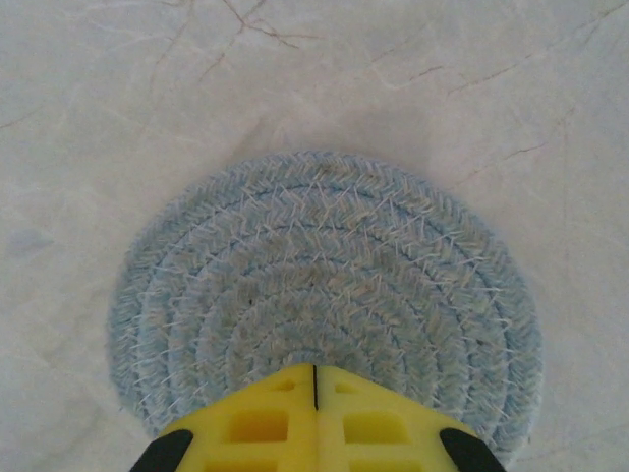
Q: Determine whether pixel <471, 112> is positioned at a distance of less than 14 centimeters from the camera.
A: Yep.
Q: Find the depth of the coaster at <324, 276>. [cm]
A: Approximately 10 centimeters.
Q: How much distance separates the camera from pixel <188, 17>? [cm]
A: Approximately 9 centimeters.
